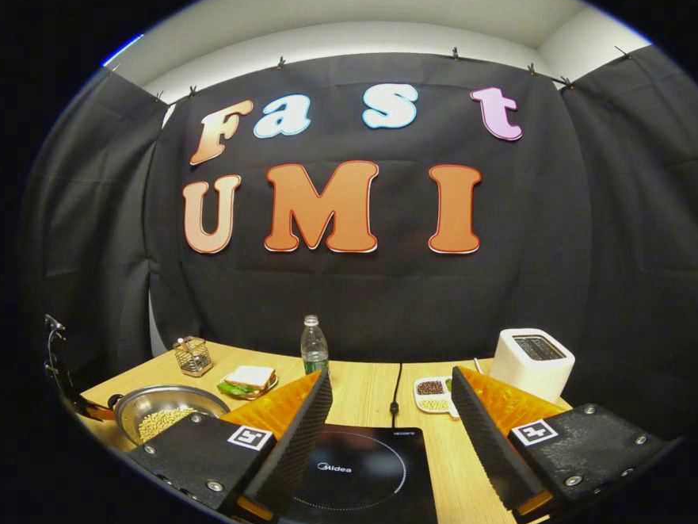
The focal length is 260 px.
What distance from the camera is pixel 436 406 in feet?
1.46

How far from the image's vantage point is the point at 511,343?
1.382ft

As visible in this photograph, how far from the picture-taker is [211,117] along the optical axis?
840 millimetres

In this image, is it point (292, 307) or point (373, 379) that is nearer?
point (373, 379)

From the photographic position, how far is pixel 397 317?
2.466ft

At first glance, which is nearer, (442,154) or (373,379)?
(373,379)

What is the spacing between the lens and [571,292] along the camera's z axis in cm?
61.9

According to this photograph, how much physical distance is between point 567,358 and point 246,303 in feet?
3.03

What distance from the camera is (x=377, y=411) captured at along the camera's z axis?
47.0cm

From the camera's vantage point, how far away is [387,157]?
28.57 inches

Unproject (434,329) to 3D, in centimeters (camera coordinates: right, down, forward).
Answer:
(26.2, 24.1, 73.4)

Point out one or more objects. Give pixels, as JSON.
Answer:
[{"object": "induction cooktop", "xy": [361, 473]}]

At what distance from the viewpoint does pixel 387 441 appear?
0.32 meters

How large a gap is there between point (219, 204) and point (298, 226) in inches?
13.57

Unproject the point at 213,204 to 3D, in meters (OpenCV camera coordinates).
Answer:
(-0.521, -0.242, 0.836)

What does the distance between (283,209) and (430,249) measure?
48.4 cm

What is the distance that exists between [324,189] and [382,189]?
0.591ft

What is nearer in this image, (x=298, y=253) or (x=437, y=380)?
(x=437, y=380)
